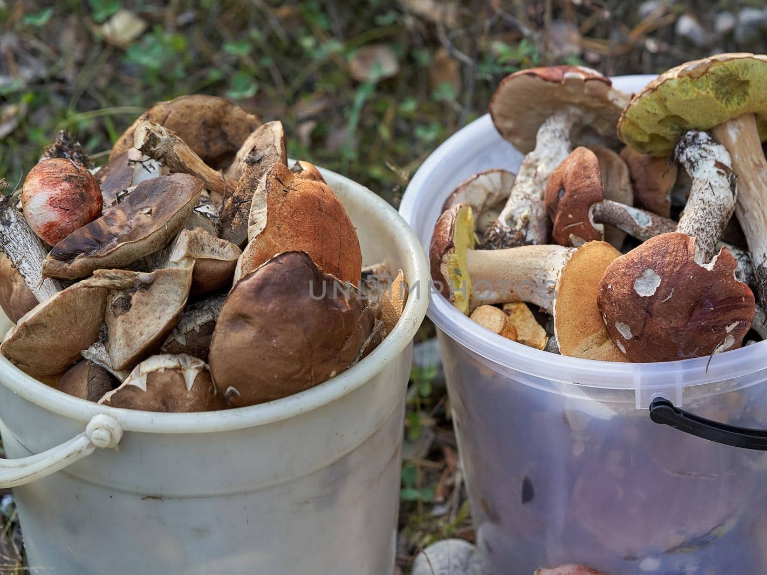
- I'm curious how wide the red-brown mushroom cap located at [673, 301] is. [millimeters] No need to be exact. Return JSON.
- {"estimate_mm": 81}
- What is the depth value of the bolete mushroom located at [763, 195] in millimeters? No need to be exact. Return JSON.
- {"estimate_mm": 720}
- distance from camera to the red-brown mushroom cap located at [673, 301] in millimeters? No need to be exact. Return JSON.
- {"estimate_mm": 623}
